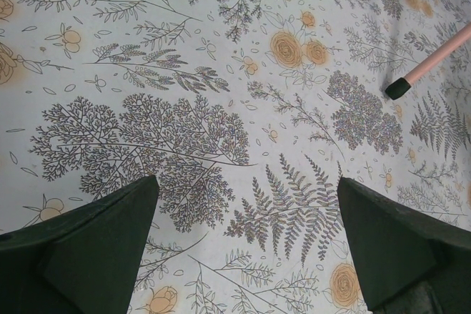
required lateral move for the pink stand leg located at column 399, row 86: right
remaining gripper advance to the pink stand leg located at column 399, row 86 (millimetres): 210
